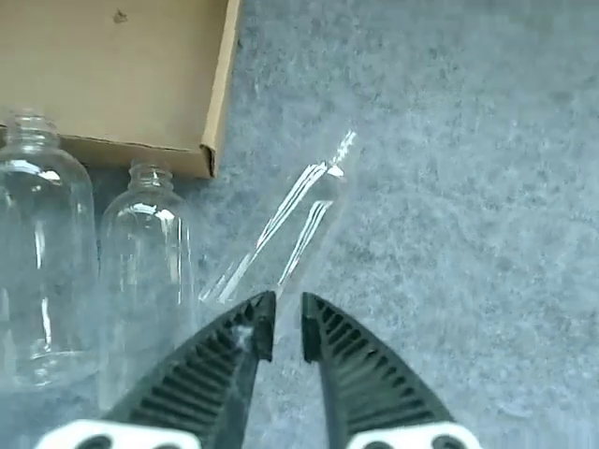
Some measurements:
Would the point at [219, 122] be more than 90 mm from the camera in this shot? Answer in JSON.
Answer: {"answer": true}
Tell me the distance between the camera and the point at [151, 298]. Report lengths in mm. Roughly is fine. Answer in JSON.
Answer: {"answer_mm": 203}
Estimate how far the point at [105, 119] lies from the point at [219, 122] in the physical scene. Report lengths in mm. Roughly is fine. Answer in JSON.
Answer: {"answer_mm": 71}
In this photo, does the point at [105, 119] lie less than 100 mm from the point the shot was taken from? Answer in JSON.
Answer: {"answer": false}
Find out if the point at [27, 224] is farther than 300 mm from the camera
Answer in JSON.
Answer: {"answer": false}
